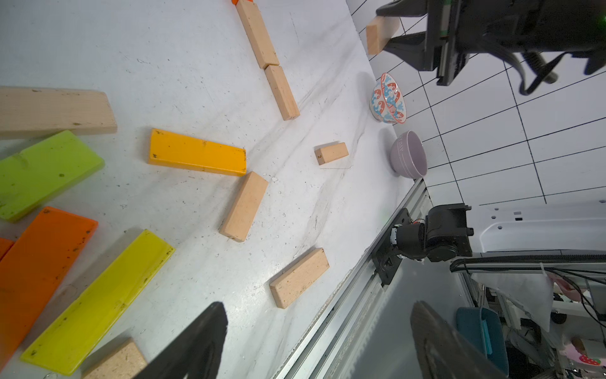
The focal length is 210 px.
> How far across, left or right, is the yellow block located at (72,336) from the jaws?
That's 0.157 m to the left.
> The natural wood block located at (274,73) is the target. How far do I shift sideways and vertically to align?
Approximately 0.057 m to the left and 0.091 m up.
> How far must the jaws travel forward to reach the level of the yellow block located at (72,336)?
0.022 m more.
> Report the depth value at the natural wood block located at (274,73).
Roughly 0.316 m from the viewpoint.
